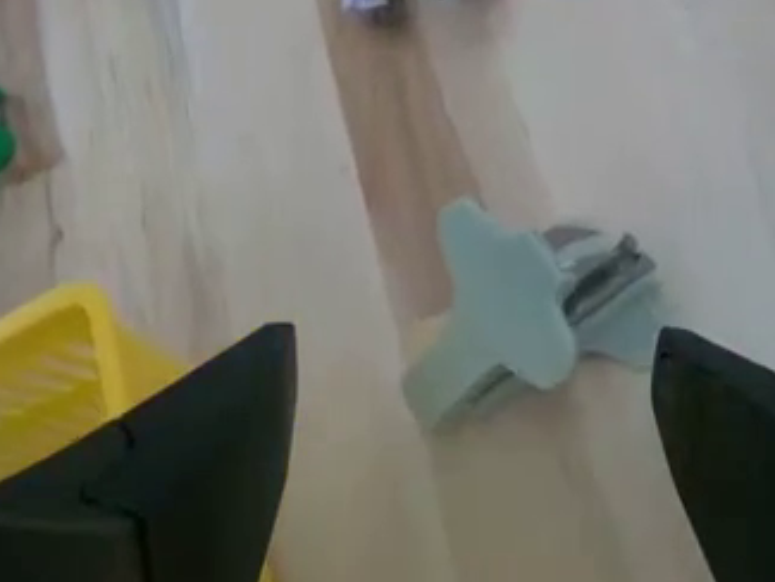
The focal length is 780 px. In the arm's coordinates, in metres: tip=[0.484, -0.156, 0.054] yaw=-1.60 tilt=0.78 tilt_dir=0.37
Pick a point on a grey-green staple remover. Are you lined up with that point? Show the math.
Grey-green staple remover: pixel (528, 311)
Spot straight below the gripper: (515, 379)
Offset right in the image ~ 0.004 m
Offset up in the image ~ 0.010 m
Image right, in the arm's axes = (cos(yaw), sin(yaw)) = (cos(-1.60), sin(-1.60)) = (-0.029, -1.000)
Image up, in the arm's axes = (-sin(yaw), cos(yaw)) = (1.000, -0.029)
Move = offset right * image right + offset up * image up = 0.004 * (-0.029, -1.000) + 0.010 * (1.000, -0.029) = (0.010, -0.004) m
Goal = tip + move = (0.484, -0.156) + (0.010, -0.004) = (0.494, -0.160) m
Distance to move = sqrt(0.010**2 + (-0.004)**2) = 0.011 m
Lined up (within 0.02 m)? 0.011 < 0.02, so yes
